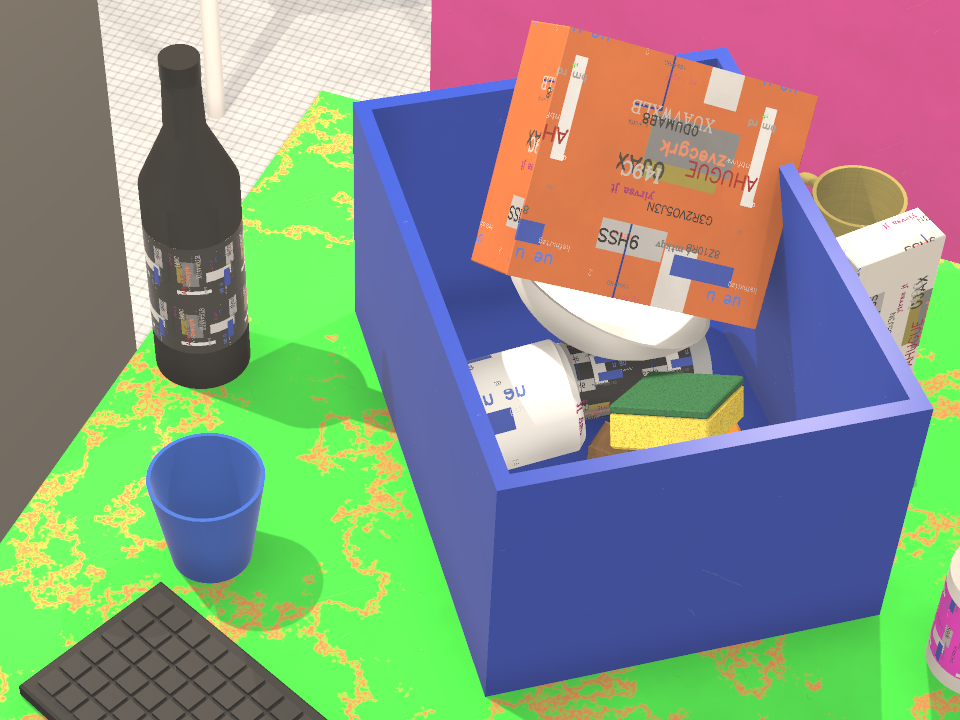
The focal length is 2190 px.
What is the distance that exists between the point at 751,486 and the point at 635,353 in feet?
0.650

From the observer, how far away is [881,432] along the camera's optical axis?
1.450 m

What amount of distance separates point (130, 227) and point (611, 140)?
1.763 metres

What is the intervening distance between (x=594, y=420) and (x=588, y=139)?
0.895 ft

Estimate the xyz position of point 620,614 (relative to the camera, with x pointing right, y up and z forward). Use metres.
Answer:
(0.097, -0.176, 1.516)

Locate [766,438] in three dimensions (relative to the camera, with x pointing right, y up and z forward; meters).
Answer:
(0.186, -0.051, 1.424)

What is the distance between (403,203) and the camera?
1.574m

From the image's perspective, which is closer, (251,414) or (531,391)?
(531,391)

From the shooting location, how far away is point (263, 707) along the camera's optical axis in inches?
59.46

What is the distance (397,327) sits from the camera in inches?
64.18

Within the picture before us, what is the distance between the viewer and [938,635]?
1545mm

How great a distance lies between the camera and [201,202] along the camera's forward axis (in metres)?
1.608

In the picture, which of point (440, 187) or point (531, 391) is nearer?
point (531, 391)

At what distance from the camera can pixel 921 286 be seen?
166.9 cm

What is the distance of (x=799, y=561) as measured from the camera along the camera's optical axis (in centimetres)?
152.9

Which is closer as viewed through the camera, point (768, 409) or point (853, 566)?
point (853, 566)

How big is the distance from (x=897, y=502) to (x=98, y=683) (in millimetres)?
566
